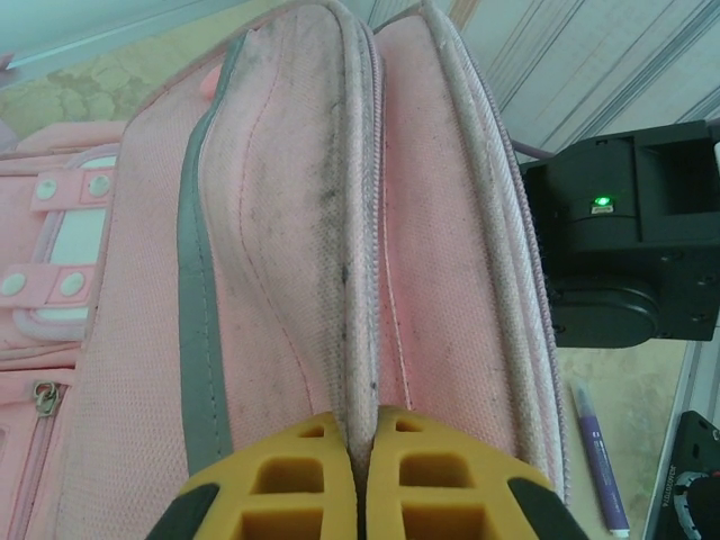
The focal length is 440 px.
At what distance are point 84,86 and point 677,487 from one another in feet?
2.272

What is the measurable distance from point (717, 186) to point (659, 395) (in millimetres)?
406

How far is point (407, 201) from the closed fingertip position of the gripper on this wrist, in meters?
0.052

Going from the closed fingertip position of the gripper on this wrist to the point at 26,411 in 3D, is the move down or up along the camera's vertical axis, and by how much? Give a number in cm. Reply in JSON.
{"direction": "down", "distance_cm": 5.0}

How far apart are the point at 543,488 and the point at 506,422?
0.020 metres

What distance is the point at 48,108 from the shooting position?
0.410 meters

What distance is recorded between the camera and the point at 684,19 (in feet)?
1.442

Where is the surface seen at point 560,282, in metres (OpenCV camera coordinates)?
(0.077, 0.006, 0.164)

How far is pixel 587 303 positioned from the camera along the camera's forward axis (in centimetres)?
15.6

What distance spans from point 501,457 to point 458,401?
1.7 centimetres

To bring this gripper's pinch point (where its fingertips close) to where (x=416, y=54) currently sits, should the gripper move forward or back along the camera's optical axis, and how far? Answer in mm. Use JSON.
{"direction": "forward", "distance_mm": 22}

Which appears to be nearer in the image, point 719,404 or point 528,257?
point 528,257

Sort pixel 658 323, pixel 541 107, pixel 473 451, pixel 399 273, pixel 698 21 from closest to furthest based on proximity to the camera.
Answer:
pixel 473 451 → pixel 399 273 → pixel 658 323 → pixel 698 21 → pixel 541 107

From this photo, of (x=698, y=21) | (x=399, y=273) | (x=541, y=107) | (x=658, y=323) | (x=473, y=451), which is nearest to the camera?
(x=473, y=451)

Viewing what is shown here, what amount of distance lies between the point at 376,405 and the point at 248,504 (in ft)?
0.089

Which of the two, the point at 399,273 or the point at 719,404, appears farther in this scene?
the point at 719,404

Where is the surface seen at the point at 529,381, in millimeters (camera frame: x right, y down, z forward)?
(32, 21, 80)

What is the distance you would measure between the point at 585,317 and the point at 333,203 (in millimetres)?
115

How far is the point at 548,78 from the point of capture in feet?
1.796

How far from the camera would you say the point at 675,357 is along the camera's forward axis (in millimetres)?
500

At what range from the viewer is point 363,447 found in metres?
0.073

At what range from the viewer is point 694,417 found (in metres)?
0.457

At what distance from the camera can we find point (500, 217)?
0.298 ft

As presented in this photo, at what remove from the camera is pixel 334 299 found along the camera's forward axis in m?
0.087

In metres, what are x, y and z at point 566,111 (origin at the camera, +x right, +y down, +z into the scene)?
(0.271, -0.199, 0.558)

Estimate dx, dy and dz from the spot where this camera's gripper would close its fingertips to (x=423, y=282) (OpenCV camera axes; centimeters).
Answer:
(1.4, -3.1, 0.3)

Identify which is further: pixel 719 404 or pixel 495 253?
pixel 719 404
